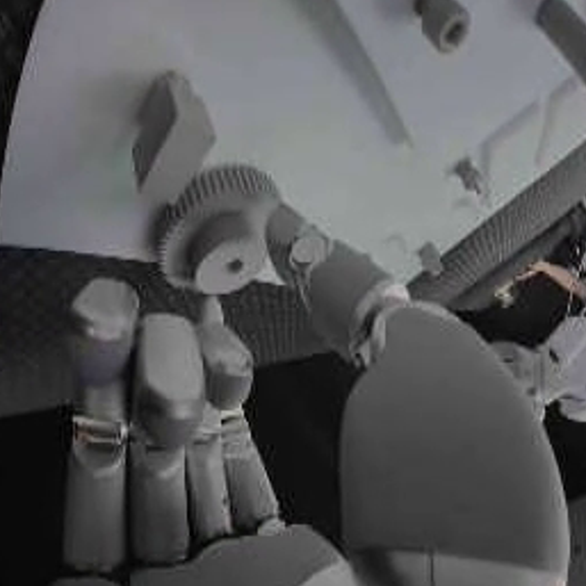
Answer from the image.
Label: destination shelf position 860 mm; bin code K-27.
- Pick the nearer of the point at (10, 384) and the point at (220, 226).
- I'd say the point at (220, 226).
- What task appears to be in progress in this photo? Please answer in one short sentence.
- A robotic hand appears to be grasping or handling a gear at the edge of a work surface.
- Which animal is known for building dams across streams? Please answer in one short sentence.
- The beaver is known for building dams across streams.
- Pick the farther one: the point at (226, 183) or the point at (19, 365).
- The point at (19, 365), by depth.
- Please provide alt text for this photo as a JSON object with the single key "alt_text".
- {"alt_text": "A grey robotic hand with jointed fingers beside a toothed gear at the edge of a pale work surface, with other small parts nearby."}
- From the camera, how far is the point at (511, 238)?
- Around 48.8 centimetres.
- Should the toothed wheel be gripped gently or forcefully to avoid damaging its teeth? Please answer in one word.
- Gently
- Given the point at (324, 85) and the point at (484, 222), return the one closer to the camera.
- The point at (324, 85), I think.
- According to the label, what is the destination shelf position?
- 860 mm
